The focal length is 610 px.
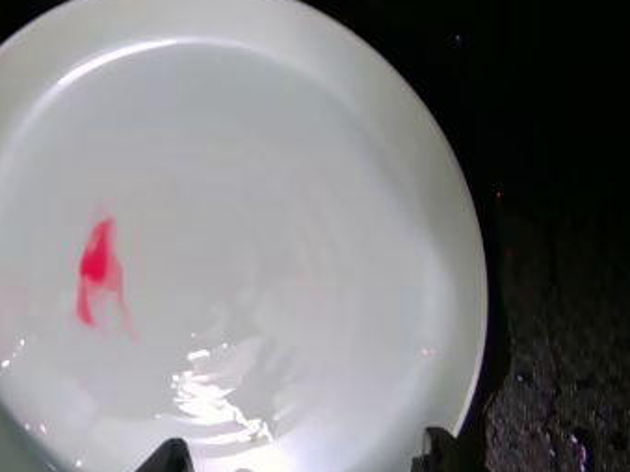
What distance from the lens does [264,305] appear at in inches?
7.24

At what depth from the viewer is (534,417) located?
0.178 metres

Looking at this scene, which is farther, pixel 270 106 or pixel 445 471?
pixel 270 106

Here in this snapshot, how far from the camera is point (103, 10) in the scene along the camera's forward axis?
0.599ft

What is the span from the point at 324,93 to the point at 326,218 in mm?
36

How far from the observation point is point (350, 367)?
0.589 ft

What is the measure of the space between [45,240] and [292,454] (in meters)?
0.106

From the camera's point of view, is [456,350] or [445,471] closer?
[445,471]

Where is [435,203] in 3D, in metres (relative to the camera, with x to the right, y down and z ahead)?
(0.034, -0.009, 0.173)

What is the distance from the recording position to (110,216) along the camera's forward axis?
0.191 m

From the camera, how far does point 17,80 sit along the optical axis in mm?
190

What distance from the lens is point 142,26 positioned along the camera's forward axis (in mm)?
183

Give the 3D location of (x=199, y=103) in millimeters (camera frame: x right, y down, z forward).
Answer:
(-35, -40, 184)

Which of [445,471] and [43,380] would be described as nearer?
[445,471]

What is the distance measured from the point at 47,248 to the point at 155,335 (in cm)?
4.6

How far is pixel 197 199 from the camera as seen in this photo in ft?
0.613

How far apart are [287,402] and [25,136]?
0.397 ft

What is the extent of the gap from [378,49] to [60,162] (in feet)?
0.350

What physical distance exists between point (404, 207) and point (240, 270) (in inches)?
2.08

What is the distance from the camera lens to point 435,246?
0.174 m

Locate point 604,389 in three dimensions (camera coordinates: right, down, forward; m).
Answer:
(0.083, 0.044, 0.175)
